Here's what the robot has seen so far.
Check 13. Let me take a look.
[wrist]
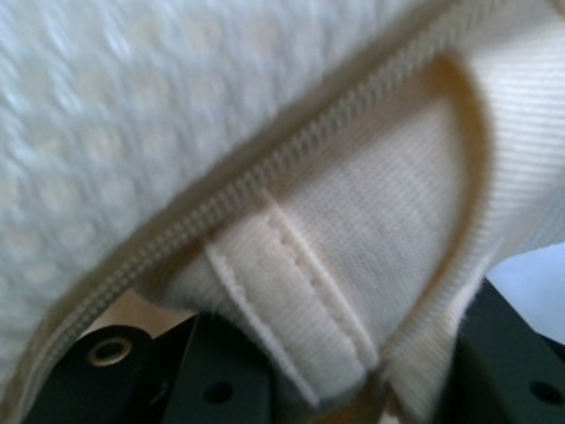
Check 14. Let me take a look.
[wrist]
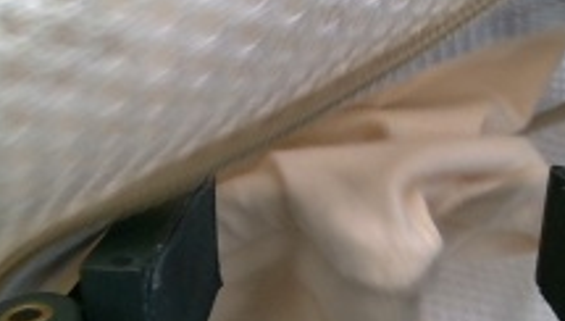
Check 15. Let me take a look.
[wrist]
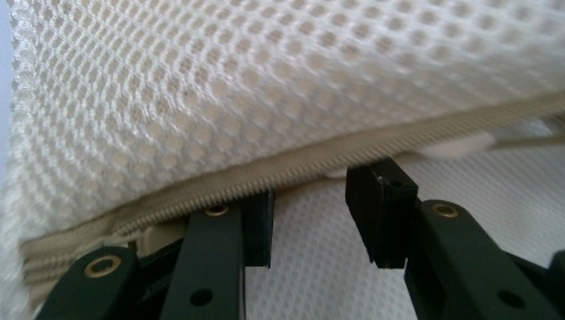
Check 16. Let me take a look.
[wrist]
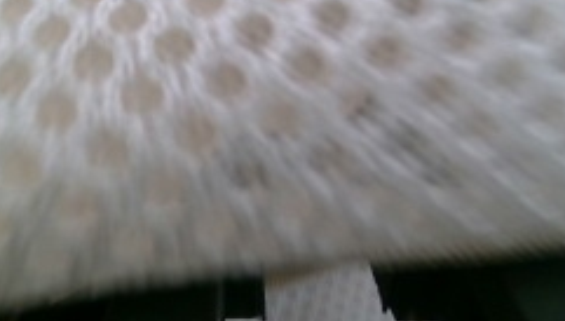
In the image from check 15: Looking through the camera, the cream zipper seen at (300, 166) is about 7.5 centimetres away.
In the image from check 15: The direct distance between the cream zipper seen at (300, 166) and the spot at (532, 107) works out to 5.8 centimetres.
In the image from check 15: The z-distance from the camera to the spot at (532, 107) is 7.0 centimetres.
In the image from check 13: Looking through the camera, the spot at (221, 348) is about 6.2 centimetres away.
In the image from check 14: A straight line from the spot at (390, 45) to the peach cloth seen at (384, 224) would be 3.3 centimetres long.
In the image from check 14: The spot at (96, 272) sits 7.3 centimetres from the camera.
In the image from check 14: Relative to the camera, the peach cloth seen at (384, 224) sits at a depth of 10.5 centimetres.
